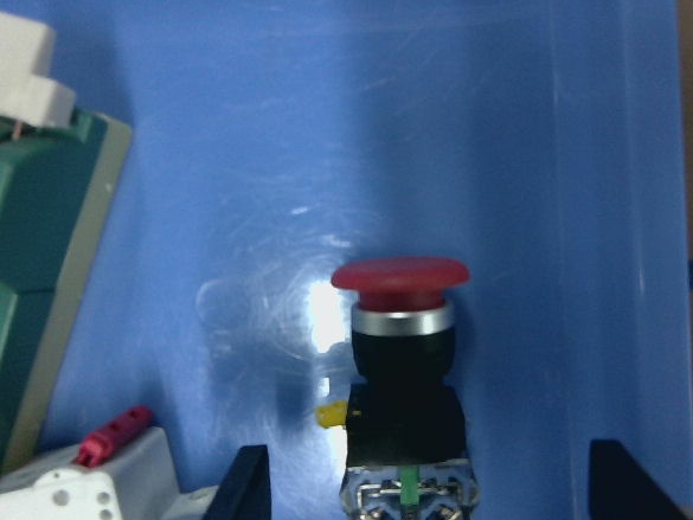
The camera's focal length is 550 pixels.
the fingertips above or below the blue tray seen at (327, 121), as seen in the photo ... below
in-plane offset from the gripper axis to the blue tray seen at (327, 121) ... 0.029 metres left / 0.099 metres up
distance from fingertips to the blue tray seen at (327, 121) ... 0.104 metres
